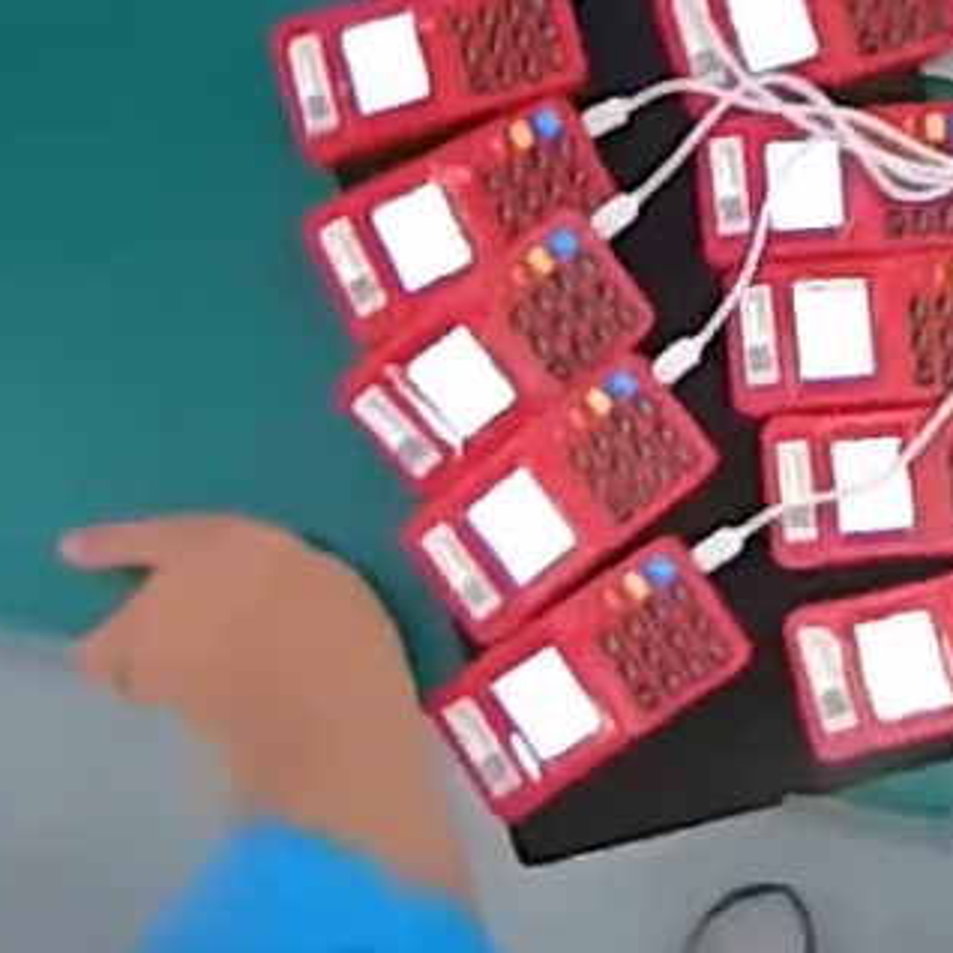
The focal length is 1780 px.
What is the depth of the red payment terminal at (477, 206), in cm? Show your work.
Endpoints: (326, 287), (587, 130)
Real span ≈ 12.5 cm
Apparent span = √((587 − 326)² + (287 − 130)²) = 305 px
Distance = focal length × real span / apparent span = 1780 × 12.5 / 305 = 73.0 cm
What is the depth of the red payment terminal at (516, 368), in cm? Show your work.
Endpoints: (368, 437), (619, 260)
Real span ≈ 12.3 cm
Apparent span = √((619 − 368)² + (437 − 260)²) = 307 px
Distance = focal length × real span / apparent span = 1780 × 12.3 / 307 = 71.3 cm
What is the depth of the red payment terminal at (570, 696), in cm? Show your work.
Endpoints: (460, 764), (717, 588)
Real span ≈ 12.3 cm
Apparent span = √((717 − 460)² + (764 − 588)²) = 311 px
Distance = focal length × real span / apparent span = 1780 × 12.3 / 311 = 70.4 cm
